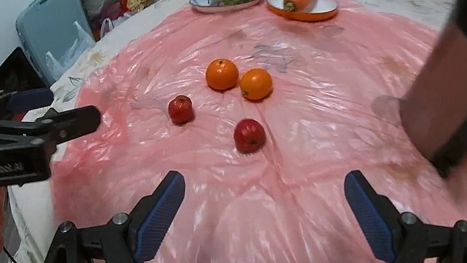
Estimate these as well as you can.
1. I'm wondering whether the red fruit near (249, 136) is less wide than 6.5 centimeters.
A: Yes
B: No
A: Yes
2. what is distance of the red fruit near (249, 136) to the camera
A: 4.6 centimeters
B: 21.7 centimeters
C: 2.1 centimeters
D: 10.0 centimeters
B: 21.7 centimeters
